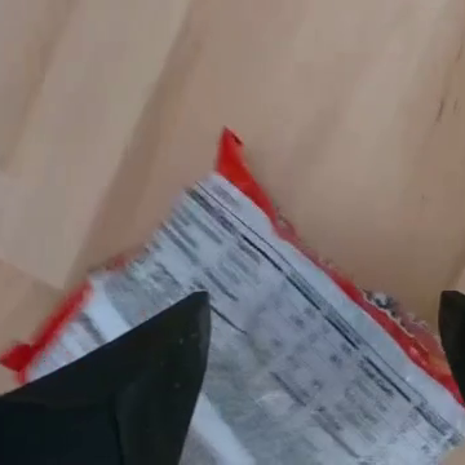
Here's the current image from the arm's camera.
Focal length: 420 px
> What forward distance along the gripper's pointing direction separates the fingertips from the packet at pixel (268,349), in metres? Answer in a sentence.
Projected onto the approach axis, the distance from the fingertips to the packet at pixel (268,349) comes to 0.039 m.
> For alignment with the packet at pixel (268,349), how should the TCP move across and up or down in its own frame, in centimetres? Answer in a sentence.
The sideways and vertical offset from the gripper's axis to the packet at pixel (268,349) is 1.9 cm left and 4.2 cm down.
